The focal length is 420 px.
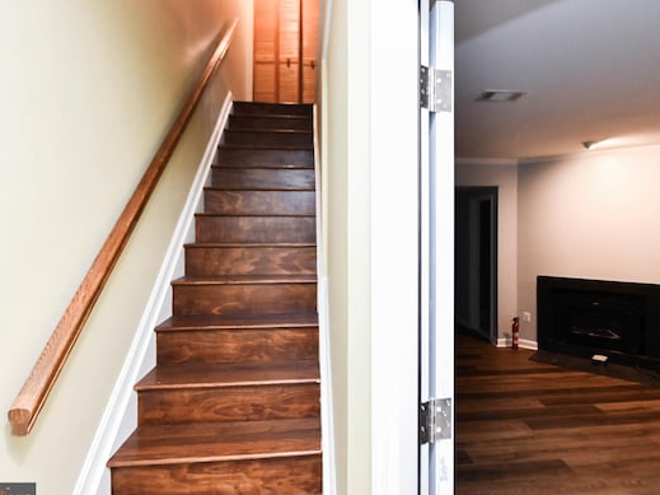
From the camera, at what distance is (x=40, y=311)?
1.31m

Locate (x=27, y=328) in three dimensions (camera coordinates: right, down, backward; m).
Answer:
(-0.86, 0.23, -1.26)

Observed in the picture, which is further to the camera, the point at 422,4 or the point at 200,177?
the point at 200,177

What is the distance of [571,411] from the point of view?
3.28 meters

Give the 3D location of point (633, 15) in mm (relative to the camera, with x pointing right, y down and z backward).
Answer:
(1123, -855, -1474)

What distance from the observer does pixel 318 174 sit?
2.83 metres

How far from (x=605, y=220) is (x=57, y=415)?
4922 millimetres

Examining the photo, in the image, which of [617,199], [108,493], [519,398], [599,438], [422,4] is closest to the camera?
[422,4]

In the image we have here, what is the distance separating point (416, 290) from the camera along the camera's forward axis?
0.92m

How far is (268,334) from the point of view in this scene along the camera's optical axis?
7.05 feet

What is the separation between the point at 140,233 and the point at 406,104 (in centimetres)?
153

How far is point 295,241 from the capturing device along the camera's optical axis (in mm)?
2762

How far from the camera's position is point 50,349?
4.10 feet

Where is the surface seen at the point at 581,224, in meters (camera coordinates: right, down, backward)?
(2.83, -0.26, -4.55)

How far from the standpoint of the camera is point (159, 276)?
2236 millimetres

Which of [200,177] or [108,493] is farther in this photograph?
[200,177]

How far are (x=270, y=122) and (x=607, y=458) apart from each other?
11.7 feet

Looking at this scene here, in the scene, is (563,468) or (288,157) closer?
(563,468)

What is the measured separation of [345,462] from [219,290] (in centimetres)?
139

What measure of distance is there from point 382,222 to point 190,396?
1.39 meters

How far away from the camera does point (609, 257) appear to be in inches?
173

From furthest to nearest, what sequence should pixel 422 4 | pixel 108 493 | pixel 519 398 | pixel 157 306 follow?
pixel 519 398, pixel 157 306, pixel 108 493, pixel 422 4

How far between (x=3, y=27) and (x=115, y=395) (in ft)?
4.28
